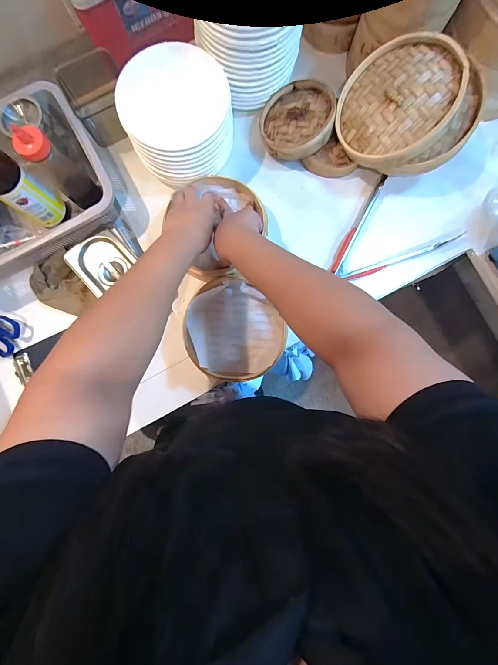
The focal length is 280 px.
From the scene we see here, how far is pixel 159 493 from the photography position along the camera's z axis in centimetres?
18.8

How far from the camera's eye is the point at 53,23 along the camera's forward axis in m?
1.10

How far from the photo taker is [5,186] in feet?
1.58

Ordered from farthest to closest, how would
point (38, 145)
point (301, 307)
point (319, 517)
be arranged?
point (38, 145)
point (301, 307)
point (319, 517)

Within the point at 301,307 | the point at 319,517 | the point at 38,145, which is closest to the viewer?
the point at 319,517

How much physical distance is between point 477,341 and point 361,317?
1.33m

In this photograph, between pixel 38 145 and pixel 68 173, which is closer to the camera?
pixel 38 145

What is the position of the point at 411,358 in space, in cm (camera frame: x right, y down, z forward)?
(15.9, 2.6, 27.7)

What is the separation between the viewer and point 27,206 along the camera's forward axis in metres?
0.52

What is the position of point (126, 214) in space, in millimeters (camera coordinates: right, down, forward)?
(-263, -253, 607)

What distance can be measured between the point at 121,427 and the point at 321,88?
0.69 m

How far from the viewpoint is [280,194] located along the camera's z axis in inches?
24.16

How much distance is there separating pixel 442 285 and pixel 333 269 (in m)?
1.11

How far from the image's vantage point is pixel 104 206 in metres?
0.53

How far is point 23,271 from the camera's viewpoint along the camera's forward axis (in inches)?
24.31

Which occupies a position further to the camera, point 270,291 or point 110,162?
point 110,162

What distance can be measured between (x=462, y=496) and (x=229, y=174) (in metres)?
0.64

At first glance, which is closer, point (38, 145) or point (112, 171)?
point (38, 145)

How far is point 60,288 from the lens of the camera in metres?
0.60

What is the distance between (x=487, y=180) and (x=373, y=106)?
1.013ft

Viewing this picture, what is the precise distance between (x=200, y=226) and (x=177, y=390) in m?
0.34

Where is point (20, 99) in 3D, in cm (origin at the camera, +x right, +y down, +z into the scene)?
(-40.6, -41.2, 50.1)

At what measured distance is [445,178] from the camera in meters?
0.60
